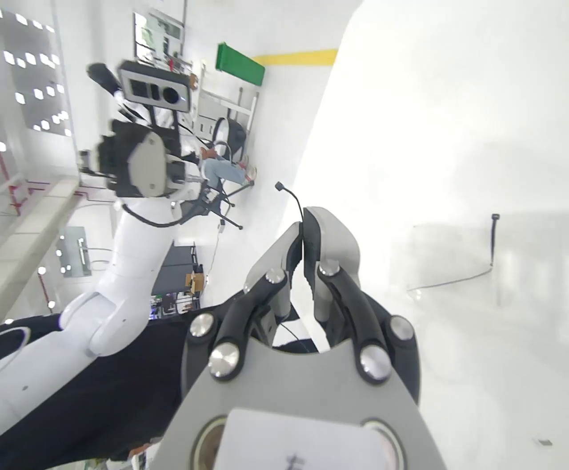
Prompt: How much farther away does the surface at [74, 346] sit than the surface at [478, 192]? (Unit: inches) Round it.
Response: 5 inches

Prompt: Please report the distance between the lens and the surface at [67, 206]. (Unit: inches) Round it.
Response: 212 inches

Prompt: Is the surface at [96, 240] set back farther from the camera than the surface at [487, 100]? Return a boolean.
Response: true

Prompt: What's the distance to the surface at [485, 123] from the camera position? (Unit: inches) Round it.
Response: 8 inches

